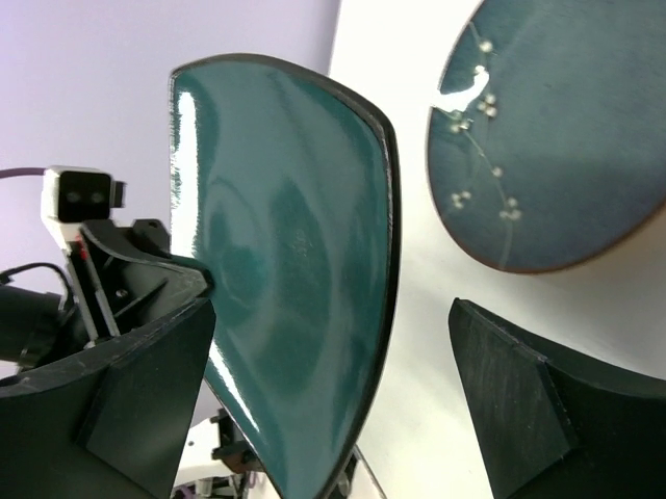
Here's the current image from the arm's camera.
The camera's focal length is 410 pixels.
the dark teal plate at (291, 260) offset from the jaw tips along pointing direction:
2.1 centimetres.
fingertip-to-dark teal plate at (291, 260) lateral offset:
Left 1.5 centimetres.
